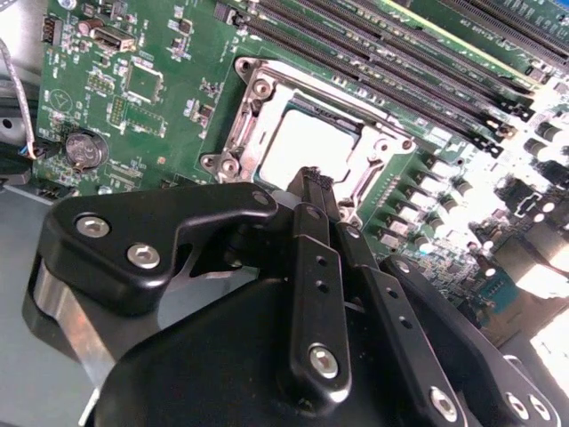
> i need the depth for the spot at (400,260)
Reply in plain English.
I'd estimate 12.3 cm.
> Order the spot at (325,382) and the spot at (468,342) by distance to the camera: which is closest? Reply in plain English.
the spot at (325,382)
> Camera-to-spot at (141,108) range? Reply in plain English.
Looks like 18.8 cm.
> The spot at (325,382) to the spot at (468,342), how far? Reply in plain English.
Best guess: 5.4 cm.
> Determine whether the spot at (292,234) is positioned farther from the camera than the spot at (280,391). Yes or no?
Yes.
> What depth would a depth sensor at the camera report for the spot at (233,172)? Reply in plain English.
The spot at (233,172) sits about 19.5 cm away.
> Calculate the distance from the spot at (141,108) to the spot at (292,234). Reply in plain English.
13.1 cm or so.
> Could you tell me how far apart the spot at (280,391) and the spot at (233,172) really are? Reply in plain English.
My estimate is 14.6 cm.
